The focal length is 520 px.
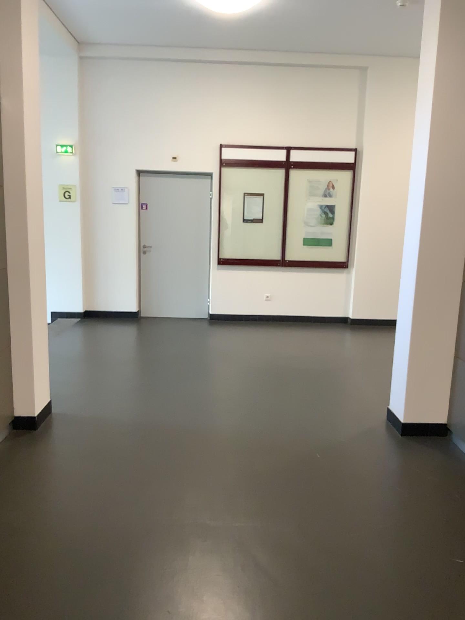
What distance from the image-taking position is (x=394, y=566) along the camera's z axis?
7.30ft

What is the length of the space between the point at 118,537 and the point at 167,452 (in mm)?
867

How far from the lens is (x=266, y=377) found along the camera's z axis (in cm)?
469

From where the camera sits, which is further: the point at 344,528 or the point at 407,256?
the point at 407,256

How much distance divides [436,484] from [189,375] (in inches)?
93.1

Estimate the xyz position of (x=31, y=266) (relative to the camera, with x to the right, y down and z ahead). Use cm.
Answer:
(-133, -27, 341)

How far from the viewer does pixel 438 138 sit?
323 centimetres

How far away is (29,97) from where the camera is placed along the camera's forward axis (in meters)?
3.23

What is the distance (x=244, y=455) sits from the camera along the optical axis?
126 inches

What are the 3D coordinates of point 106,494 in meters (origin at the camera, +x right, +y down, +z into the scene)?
(-0.66, 0.97, 2.71)

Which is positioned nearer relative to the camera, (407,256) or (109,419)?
(407,256)

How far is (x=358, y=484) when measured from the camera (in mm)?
2900

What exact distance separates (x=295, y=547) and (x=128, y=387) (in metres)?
2.34

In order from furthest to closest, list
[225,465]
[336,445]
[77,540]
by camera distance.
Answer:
[336,445] > [225,465] > [77,540]

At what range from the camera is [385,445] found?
3.41 m

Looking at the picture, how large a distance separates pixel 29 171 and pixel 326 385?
2911mm

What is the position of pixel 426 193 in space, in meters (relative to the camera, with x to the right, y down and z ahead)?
(1.22, -0.72, 3.29)

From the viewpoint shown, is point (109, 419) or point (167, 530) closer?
point (167, 530)

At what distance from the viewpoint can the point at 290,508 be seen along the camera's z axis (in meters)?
2.63

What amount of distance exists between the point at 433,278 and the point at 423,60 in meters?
1.38

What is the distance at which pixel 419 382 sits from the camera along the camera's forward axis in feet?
11.6

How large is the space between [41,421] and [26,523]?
1.20 meters

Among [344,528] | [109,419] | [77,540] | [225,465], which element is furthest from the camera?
[109,419]
